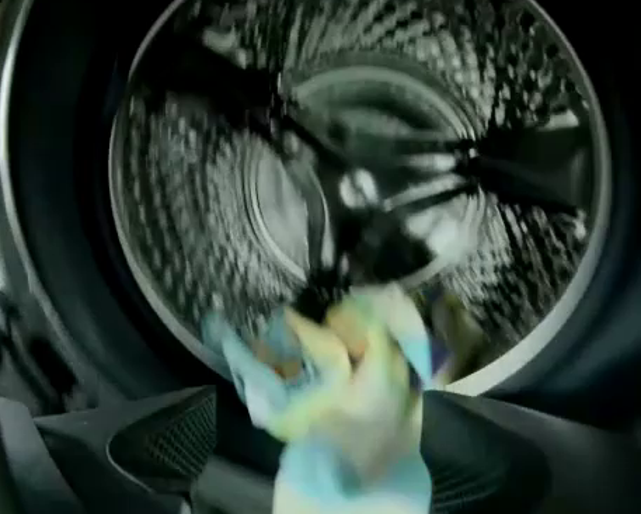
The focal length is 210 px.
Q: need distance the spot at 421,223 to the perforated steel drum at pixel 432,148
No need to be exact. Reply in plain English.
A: Estimated: 144mm.
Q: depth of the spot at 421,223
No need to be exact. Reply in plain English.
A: Close to 402mm.
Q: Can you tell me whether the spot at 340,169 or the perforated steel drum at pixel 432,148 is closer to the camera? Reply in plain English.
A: The perforated steel drum at pixel 432,148, by the look of it.
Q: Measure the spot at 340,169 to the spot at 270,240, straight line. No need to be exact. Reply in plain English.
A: 223mm
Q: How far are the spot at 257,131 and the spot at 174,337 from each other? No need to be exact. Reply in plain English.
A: Straight line: 414mm.
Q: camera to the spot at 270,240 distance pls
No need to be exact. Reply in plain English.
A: It's 496mm away.
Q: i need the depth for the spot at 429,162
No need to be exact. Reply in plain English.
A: 361mm.
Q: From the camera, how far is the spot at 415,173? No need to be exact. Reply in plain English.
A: 377mm.
